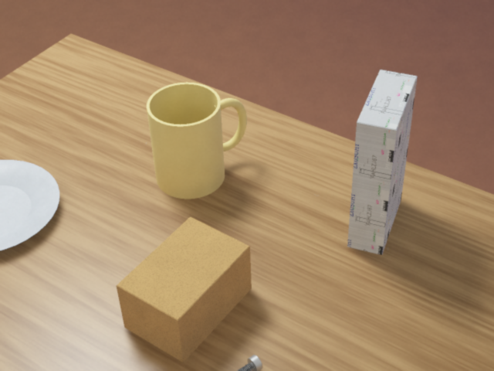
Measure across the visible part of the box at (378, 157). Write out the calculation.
True size: about 19.1 cm
Edge pixels: (367, 250), (390, 72)
Apparent size = sqrt((390 - 367)^2 + (250 - 72)^2) = 179 px
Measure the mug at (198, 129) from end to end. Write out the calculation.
True size: about 13.0 cm
Edge pixels: (192, 82), (207, 194)
Apparent size = sqrt((207 - 192)^2 + (194 - 82)^2) = 113 px
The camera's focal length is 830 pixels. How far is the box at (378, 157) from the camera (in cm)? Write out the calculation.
Depth = focal length * true size / apparent size = 830 * 19.1 / 179 = 88.6 cm
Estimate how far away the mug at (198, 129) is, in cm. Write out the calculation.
Depth = focal length * true size / apparent size = 830 * 13.0 / 113 = 95.5 cm
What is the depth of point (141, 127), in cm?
107.1
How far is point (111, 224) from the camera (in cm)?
93.8
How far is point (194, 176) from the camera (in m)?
0.945
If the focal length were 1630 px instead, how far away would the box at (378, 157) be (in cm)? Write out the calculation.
Depth = focal length * true size / apparent size = 1630 * 19.1 / 179 = 173.9 cm
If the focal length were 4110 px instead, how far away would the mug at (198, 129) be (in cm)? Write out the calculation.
Depth = focal length * true size / apparent size = 4110 * 13.0 / 113 = 472.8 cm
